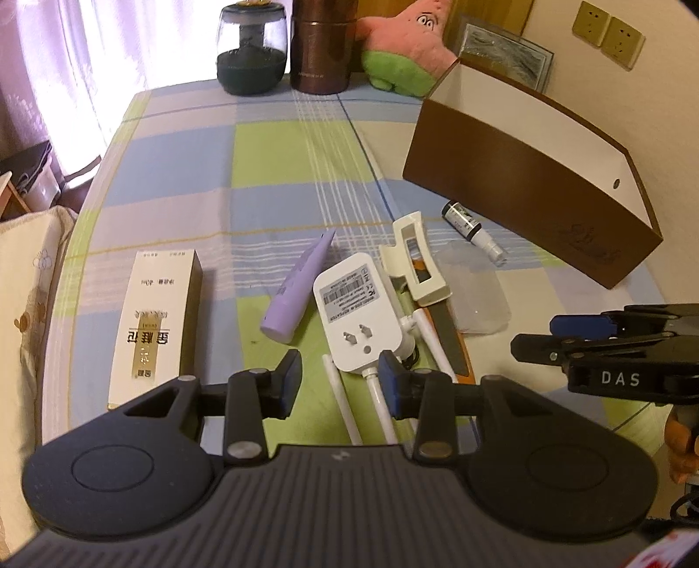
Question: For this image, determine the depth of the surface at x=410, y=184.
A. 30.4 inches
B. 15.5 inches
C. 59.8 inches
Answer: B

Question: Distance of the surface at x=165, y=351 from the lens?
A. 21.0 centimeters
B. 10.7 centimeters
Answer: A

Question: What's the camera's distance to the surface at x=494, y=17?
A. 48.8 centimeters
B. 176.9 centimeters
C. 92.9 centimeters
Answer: A

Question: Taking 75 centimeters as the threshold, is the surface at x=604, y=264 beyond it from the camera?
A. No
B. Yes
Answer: A

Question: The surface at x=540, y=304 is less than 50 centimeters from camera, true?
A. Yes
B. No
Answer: A

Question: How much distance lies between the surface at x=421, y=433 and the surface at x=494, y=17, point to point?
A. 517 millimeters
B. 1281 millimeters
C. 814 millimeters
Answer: C

